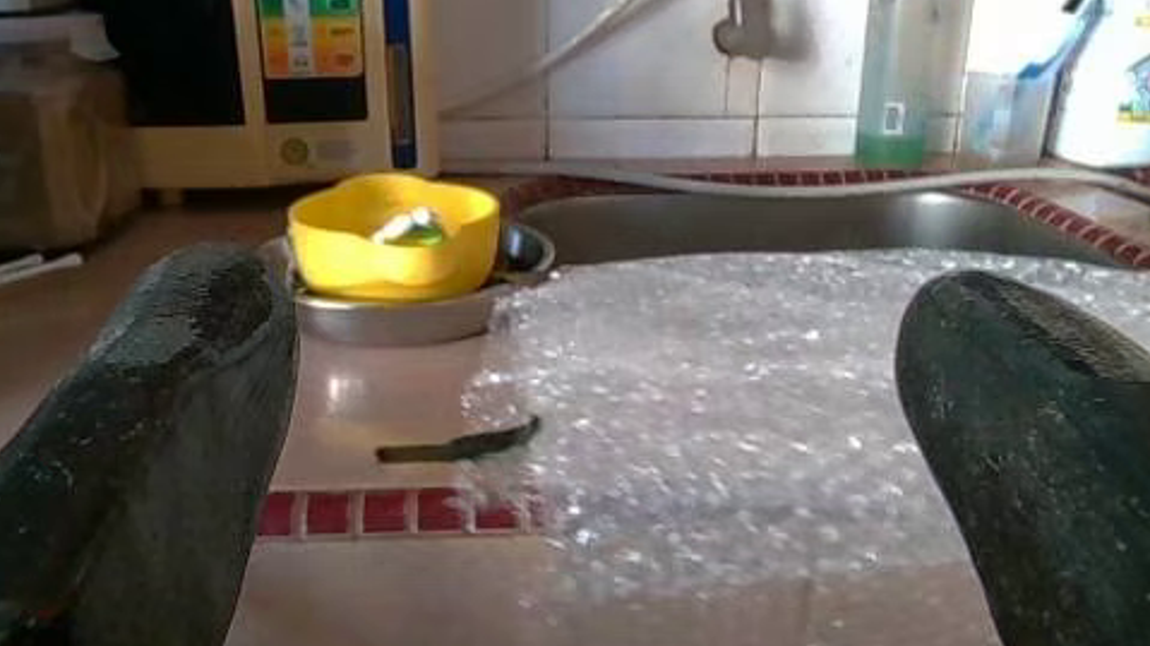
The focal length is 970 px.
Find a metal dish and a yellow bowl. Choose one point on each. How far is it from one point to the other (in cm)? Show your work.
Metal dish: at (349, 323), depth ≈ 46.3 cm
Yellow bowl: at (370, 265), depth ≈ 45.4 cm
Offset across the image ≈ 3.0 cm
Depth offset = 46.3 - 45.4 = 0.9 cm
Straight-line distance = √(offset across the image² + depth offset²) = √(3.0² + 0.9²) = 3.1 cm
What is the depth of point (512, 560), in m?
0.342
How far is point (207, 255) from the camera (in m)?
0.093
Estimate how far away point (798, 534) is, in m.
0.335
